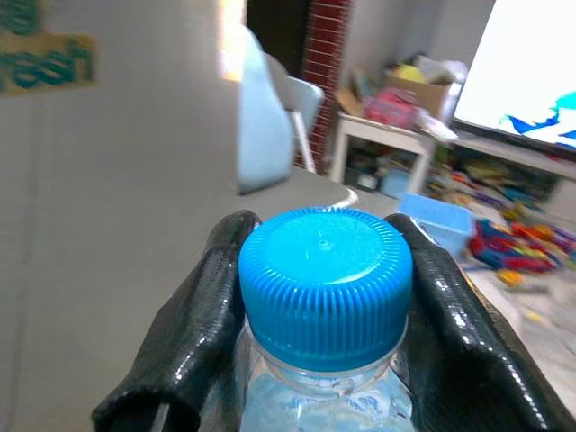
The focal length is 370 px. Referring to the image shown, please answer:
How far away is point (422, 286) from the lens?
0.065m

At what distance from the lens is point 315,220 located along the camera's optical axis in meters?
0.077

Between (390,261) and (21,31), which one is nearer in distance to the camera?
(390,261)

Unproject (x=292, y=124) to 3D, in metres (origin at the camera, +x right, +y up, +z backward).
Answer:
(0.023, 0.274, -1.165)

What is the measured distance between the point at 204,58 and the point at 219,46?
0.100 feet

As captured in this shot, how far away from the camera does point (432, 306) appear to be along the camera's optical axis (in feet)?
0.201

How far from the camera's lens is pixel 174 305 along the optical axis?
0.062 meters

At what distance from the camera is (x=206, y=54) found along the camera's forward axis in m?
0.468

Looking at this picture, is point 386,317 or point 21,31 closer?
point 386,317

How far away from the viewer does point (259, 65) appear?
3.163 feet

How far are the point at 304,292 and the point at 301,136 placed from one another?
1137 millimetres

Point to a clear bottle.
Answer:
(326, 269)

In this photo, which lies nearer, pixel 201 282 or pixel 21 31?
pixel 201 282

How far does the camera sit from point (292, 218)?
7.9 cm

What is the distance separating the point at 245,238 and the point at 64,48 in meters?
0.335

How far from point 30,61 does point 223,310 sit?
339 mm

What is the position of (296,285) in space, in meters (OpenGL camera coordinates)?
(0.002, -0.013, -0.060)

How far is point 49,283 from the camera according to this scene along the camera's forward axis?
1.262 ft
